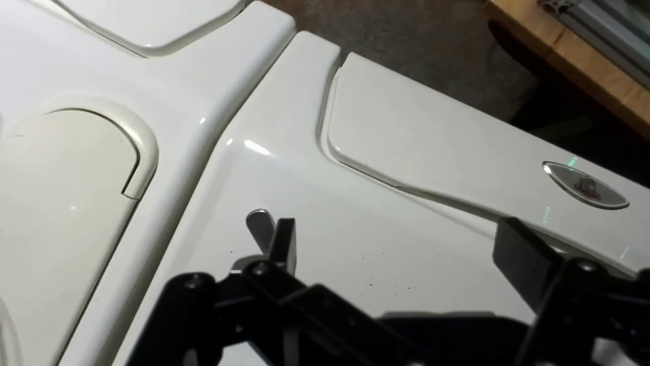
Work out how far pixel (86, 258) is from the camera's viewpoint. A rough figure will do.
32 centimetres.
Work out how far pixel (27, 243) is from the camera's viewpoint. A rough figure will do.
32 centimetres.
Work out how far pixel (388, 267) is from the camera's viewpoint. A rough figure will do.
33 centimetres.
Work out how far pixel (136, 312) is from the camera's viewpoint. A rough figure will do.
34 centimetres.
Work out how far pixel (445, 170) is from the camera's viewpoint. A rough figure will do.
36 centimetres.
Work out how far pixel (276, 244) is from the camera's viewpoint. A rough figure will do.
13 centimetres.
